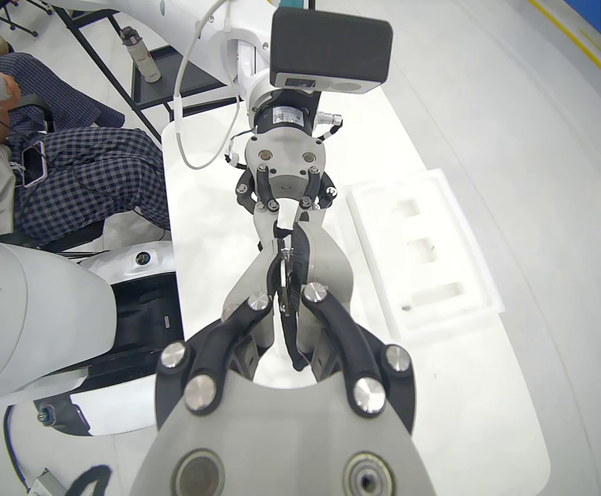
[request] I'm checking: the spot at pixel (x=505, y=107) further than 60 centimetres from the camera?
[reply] Yes.
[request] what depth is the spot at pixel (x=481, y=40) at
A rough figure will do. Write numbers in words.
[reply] One hundred forty-five centimetres.
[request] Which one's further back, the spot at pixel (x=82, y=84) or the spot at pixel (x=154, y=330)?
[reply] The spot at pixel (x=82, y=84).
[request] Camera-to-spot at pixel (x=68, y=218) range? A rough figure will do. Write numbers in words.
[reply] Sixty-two centimetres.
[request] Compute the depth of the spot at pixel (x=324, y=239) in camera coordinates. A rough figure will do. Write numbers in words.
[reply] Eleven centimetres.
